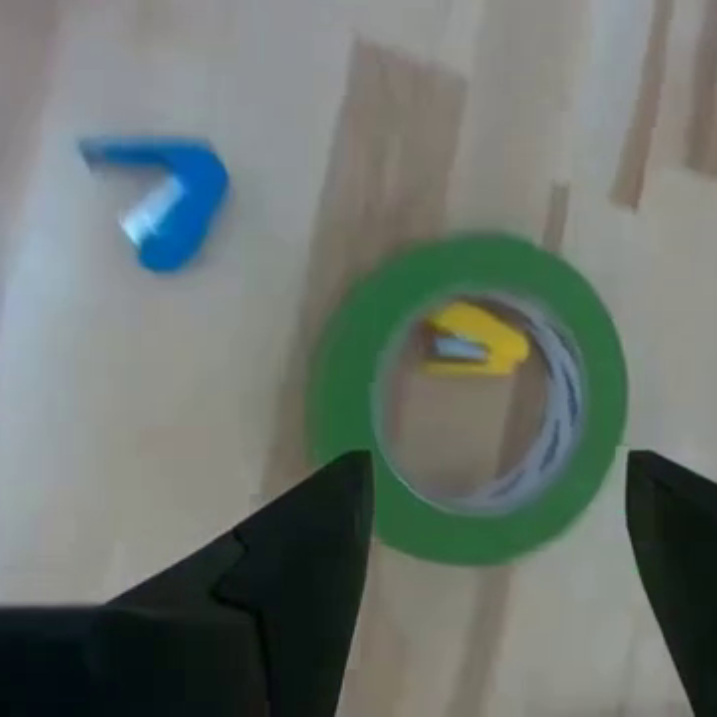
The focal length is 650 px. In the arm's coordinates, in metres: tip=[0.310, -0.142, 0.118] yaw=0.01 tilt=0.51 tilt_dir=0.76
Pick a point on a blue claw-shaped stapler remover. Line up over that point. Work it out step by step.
Blue claw-shaped stapler remover: at (164, 198)
Spot straight below the gripper: (350, 420)
Gap right in the picture ≈ -0.056 m
Gap up in the picture ≈ 0.069 m
Picture right, in the arm's axes = (cos(yaw), sin(yaw)) = (cos(0.01), sin(0.01)) = (1.000, 0.010)
Picture up, in the arm's axes = (-sin(yaw), cos(yaw)) = (-0.010, 1.000)
Move = gap right × picture right + gap up × picture up = -0.056 × (1.000, 0.010) + 0.069 × (-0.010, 1.000) = (-0.057, 0.068) m
Target = tip + move = (0.310, -0.142) + (-0.057, 0.068) = (0.253, -0.074) m
Length of the move = √((-0.057)² + 0.068²) = 0.089 m
Lined up before the move (within 0.02 m)? 0.089 ≥ 0.02, so no
